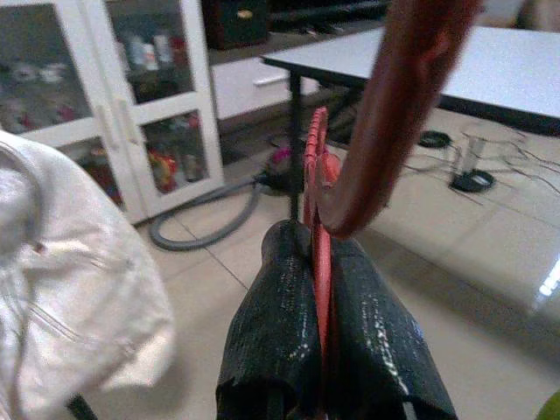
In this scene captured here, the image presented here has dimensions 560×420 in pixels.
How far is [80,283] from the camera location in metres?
0.379

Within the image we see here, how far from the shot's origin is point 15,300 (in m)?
0.350

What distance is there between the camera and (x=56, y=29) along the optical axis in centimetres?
90.8

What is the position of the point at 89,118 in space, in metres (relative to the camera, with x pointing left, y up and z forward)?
(0.560, 0.261, 1.025)

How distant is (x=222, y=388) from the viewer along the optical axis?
58 millimetres

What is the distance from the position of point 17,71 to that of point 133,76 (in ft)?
0.936

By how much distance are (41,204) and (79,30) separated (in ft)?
2.561

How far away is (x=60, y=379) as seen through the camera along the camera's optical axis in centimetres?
37.4

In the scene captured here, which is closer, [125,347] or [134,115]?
[125,347]

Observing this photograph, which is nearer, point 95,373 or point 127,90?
point 95,373

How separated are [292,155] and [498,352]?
72.4cm

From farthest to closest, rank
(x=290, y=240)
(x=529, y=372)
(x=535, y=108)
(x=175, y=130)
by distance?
(x=175, y=130) → (x=529, y=372) → (x=535, y=108) → (x=290, y=240)

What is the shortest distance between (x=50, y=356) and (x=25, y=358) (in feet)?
0.067

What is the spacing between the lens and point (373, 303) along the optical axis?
0.207 ft

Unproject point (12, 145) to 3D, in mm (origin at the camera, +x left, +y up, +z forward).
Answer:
(257, 60, 336)

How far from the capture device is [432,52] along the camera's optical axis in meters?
0.051

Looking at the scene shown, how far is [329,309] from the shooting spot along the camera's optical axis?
68 mm

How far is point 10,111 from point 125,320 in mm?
828

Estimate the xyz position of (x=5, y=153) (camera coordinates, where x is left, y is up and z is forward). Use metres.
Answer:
(0.259, 0.052, 0.330)

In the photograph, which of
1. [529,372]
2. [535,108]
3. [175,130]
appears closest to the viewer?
[535,108]

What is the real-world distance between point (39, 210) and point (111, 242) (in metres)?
0.078

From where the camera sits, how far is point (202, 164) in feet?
4.423

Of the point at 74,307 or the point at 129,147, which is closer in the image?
the point at 74,307
